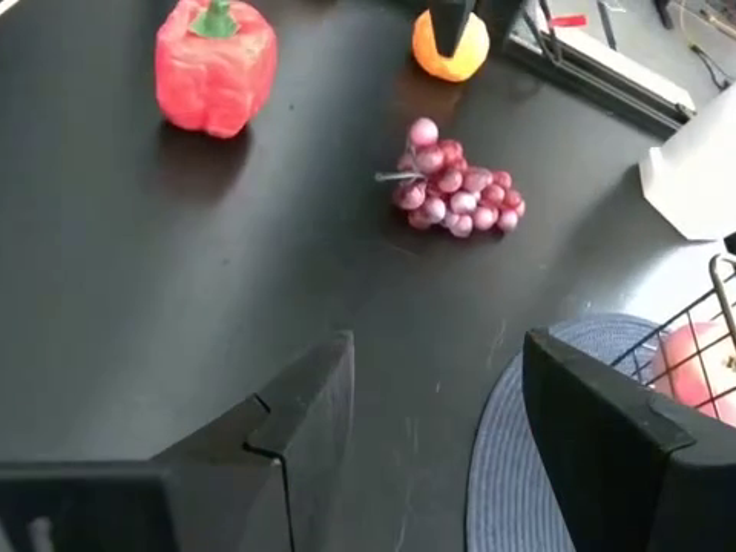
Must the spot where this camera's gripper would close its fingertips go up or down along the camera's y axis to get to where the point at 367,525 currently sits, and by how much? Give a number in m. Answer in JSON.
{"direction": "down", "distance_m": 0.110}

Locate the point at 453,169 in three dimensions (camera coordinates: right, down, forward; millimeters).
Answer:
(60, -74, 342)

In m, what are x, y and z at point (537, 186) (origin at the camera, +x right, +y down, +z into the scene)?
(0.163, -0.086, 0.465)

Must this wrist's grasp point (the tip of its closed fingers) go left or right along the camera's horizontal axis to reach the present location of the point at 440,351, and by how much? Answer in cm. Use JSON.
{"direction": "right", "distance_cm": 3.1}

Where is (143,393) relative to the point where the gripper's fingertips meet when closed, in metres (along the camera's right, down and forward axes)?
(-0.128, 0.040, 0.144)

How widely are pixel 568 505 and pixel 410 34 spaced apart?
0.534 meters

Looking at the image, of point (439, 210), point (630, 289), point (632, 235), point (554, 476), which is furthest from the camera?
point (632, 235)

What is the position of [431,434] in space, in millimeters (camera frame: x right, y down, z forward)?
(38, 94, 294)

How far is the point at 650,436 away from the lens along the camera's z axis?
0.060 metres

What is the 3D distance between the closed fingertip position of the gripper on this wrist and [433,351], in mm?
221

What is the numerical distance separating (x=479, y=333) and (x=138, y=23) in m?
0.345

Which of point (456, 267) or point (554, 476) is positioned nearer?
point (554, 476)

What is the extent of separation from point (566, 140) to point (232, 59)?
381 mm

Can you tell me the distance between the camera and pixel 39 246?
27.1cm

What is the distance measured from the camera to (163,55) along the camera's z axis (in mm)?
294

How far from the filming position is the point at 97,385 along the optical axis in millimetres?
247

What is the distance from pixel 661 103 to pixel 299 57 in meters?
0.508

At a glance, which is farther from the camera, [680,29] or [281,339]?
[680,29]

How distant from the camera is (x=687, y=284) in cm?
47.4

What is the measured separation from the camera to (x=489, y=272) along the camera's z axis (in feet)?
1.253

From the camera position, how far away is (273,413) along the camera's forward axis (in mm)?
70

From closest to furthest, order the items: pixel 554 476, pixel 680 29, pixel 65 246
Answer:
pixel 554 476
pixel 65 246
pixel 680 29

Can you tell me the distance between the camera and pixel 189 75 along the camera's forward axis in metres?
0.300

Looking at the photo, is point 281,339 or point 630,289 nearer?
point 281,339

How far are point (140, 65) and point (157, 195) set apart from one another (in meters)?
0.119

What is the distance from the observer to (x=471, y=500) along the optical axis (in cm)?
27.9

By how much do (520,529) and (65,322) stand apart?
0.882 feet
